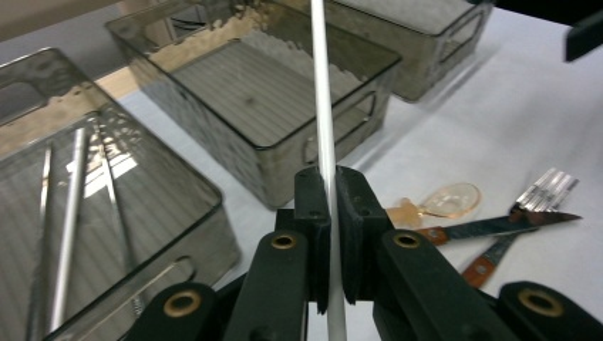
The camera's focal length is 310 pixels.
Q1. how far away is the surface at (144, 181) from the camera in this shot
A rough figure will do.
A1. about 28 centimeters

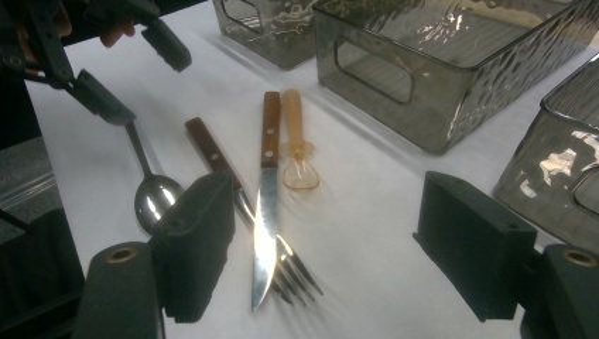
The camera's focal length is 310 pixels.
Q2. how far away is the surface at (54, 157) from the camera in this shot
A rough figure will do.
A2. about 28 centimeters

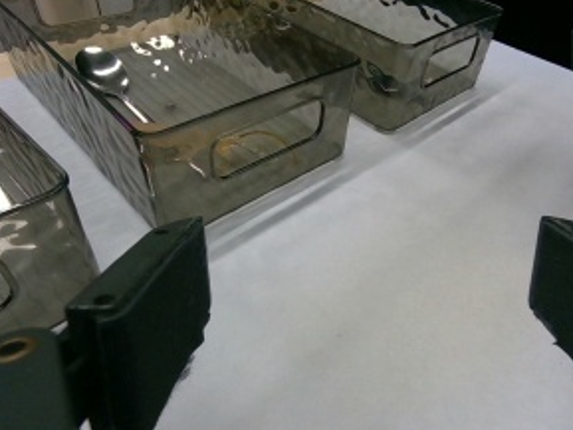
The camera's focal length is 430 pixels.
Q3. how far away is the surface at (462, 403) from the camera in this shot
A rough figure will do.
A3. about 19 centimeters

